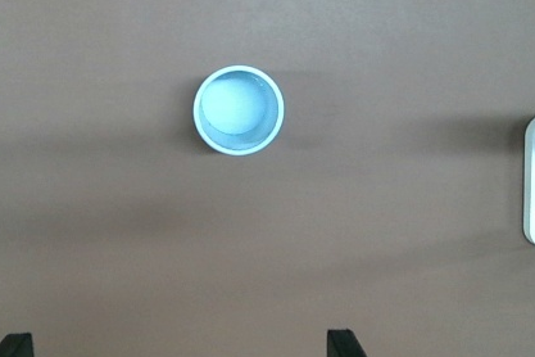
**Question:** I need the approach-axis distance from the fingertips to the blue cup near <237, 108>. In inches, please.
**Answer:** 17.0 inches.

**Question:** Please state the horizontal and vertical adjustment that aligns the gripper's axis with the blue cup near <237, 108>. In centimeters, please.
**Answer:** 4.2 centimeters to the right; 6.9 centimeters up.

